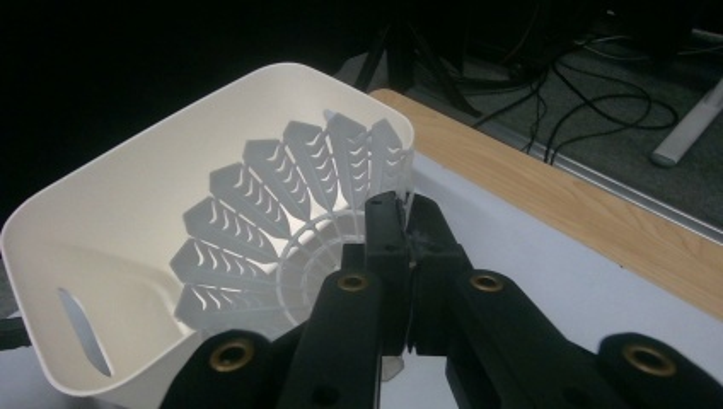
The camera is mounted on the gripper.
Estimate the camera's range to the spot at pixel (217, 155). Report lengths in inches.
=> about 14.1 inches
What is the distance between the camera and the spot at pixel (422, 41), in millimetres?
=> about 1416 millimetres
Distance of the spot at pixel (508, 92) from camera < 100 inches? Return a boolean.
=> true
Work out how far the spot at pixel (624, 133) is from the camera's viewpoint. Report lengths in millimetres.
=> about 1314 millimetres
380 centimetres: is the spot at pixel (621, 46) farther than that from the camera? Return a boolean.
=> false
